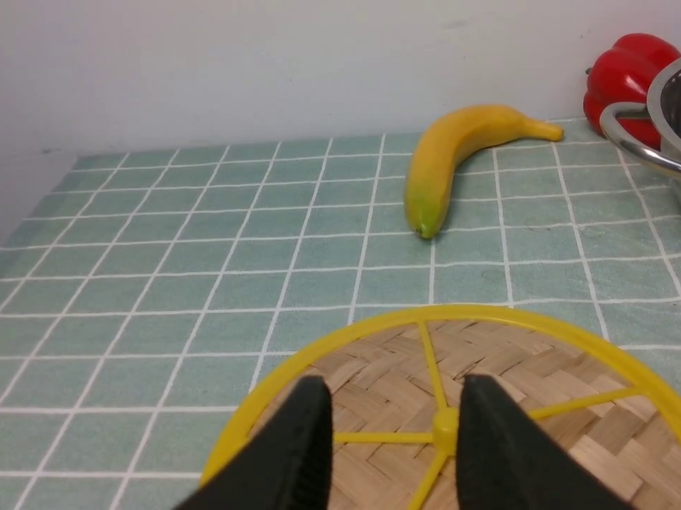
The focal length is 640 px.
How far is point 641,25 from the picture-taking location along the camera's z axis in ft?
1.560

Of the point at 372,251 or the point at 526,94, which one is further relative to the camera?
the point at 526,94

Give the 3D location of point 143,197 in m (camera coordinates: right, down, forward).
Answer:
(-0.148, -0.043, 0.494)

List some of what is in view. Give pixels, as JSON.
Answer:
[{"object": "lid", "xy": [528, 397]}]

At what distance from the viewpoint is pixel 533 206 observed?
0.422m

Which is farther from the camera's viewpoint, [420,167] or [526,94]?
[526,94]

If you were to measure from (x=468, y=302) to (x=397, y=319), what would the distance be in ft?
0.146

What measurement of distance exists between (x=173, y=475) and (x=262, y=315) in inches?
4.15

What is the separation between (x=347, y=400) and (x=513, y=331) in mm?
91

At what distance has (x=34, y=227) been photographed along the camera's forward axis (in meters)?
0.478

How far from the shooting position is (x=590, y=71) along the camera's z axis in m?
0.478

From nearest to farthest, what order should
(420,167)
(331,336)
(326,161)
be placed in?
1. (331,336)
2. (420,167)
3. (326,161)

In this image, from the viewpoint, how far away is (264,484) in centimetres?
7.9

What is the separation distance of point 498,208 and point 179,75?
0.902 ft

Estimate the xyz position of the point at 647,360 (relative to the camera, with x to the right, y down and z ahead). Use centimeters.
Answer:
(14.9, 5.2, 30.3)

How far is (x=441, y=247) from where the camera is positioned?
398 millimetres

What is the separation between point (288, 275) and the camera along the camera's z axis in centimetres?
39.4

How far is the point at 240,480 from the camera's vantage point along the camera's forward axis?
3.17 inches
